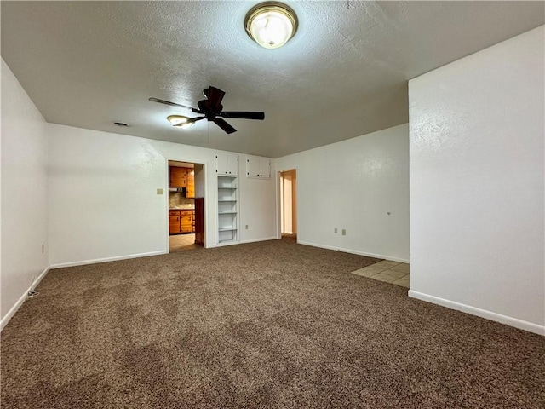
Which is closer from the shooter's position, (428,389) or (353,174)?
(428,389)

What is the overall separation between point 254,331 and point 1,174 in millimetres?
2483

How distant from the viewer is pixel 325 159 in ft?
16.3

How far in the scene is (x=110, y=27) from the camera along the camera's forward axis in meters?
1.59

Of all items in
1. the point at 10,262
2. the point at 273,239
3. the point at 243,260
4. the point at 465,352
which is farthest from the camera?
the point at 273,239

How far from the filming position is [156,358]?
142cm

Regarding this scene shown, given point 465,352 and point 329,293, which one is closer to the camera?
point 465,352

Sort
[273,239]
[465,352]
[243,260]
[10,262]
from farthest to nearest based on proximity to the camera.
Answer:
[273,239], [243,260], [10,262], [465,352]

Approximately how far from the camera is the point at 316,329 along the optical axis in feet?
5.71

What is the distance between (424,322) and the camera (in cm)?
182

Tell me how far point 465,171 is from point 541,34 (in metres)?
1.06

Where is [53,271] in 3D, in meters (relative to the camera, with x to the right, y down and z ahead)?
(-3.30, 1.01, 3.30)

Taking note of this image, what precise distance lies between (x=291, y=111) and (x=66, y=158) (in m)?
3.69

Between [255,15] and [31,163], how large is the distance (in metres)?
3.13

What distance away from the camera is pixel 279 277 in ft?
9.75

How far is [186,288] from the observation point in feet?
8.56

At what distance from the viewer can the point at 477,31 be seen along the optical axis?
5.46 feet

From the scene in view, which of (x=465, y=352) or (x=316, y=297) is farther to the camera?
(x=316, y=297)

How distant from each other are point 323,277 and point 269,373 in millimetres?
1827

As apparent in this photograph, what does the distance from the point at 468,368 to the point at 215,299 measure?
6.66 ft

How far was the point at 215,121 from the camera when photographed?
8.75 ft

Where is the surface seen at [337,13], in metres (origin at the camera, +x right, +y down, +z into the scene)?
(0.44, -1.29, 1.47)

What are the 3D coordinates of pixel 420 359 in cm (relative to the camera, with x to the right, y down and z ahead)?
(94, 98, 139)
